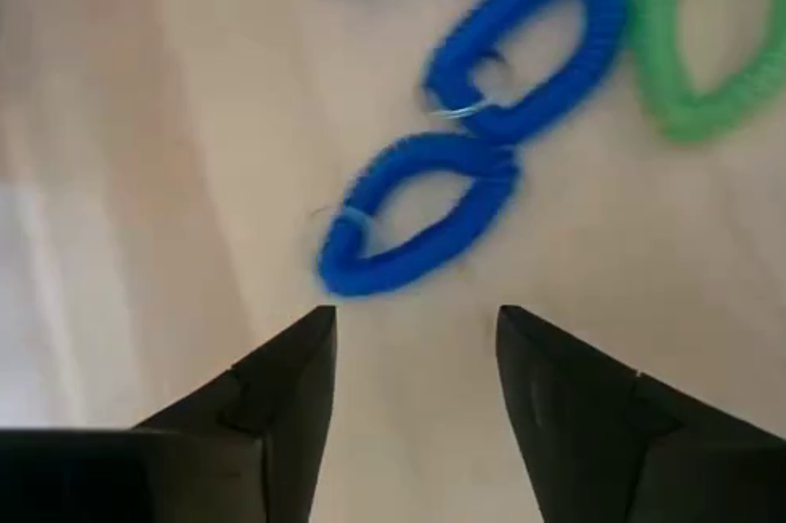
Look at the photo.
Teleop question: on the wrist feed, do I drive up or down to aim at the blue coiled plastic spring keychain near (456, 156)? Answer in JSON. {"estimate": "up"}
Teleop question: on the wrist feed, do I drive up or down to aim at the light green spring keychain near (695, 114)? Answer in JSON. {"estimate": "up"}
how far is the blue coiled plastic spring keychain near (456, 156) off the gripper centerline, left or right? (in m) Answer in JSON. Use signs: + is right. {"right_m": 0.011}
